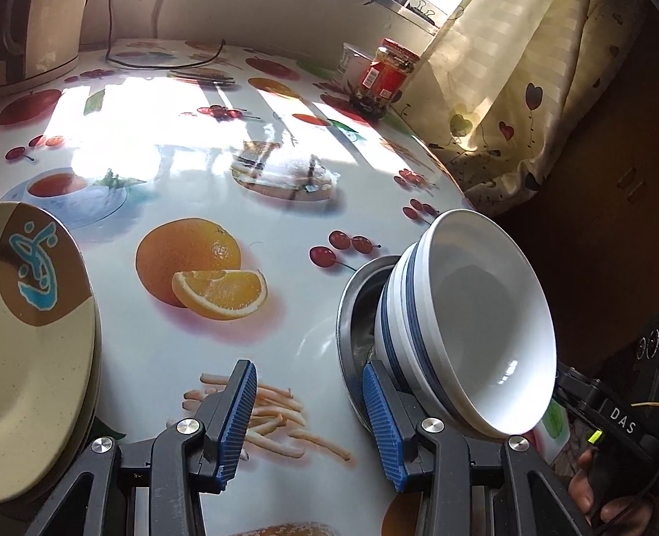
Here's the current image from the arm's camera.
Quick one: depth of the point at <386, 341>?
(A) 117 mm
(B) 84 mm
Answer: (A)
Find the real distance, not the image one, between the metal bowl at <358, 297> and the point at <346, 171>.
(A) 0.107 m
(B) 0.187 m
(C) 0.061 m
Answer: (B)
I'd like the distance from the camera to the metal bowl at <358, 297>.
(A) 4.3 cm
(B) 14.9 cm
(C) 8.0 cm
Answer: (B)
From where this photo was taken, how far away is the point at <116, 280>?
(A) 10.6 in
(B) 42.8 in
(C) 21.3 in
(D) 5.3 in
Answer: (D)
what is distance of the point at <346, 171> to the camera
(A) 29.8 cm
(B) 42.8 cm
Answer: (A)
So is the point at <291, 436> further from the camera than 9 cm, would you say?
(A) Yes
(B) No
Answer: (A)
